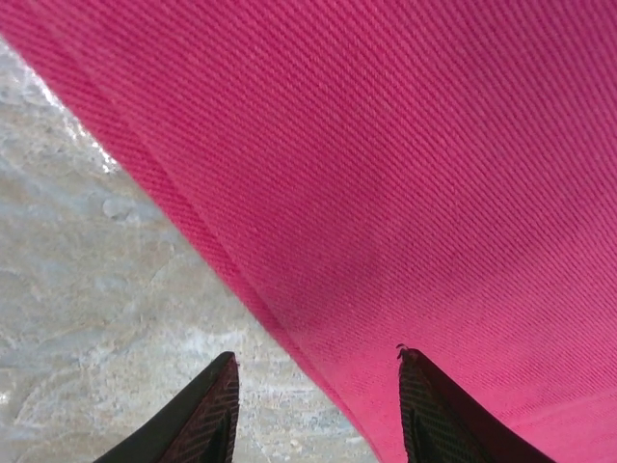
From the viewpoint of this photo, point (x=578, y=170) is 9.2 cm away.
The estimated depth of point (x=10, y=118) from the camera is 6.6 cm.
From the viewpoint of this photo, point (x=196, y=74) is 6.7 cm away.
Point (x=366, y=428) is more remote from the camera than point (x=252, y=222) by 7.5 cm.
The actual distance between point (x=252, y=222) and point (x=366, y=428) is close to 12.0 cm.
The vector from point (x=192, y=322) to point (x=196, y=74) has a length of 6.7 cm.
From the viewpoint of this photo, point (x=340, y=167) is 8.3 cm away.
Point (x=192, y=322) sits 10.5 cm from the camera.
